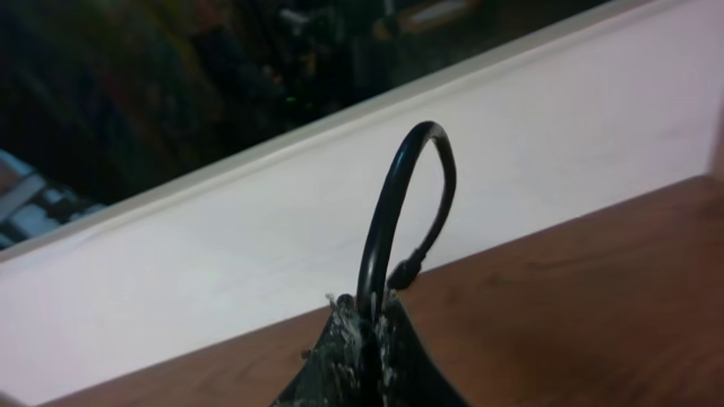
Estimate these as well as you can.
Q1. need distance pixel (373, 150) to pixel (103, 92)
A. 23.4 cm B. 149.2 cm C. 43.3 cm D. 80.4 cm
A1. D

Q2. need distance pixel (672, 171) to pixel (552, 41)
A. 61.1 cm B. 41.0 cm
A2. B

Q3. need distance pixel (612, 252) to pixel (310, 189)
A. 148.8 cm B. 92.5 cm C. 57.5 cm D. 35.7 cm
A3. C

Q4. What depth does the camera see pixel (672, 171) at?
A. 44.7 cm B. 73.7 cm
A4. B

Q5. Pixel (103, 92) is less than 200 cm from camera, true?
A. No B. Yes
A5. B

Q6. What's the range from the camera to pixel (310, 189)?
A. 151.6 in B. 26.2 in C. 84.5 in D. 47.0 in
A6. B

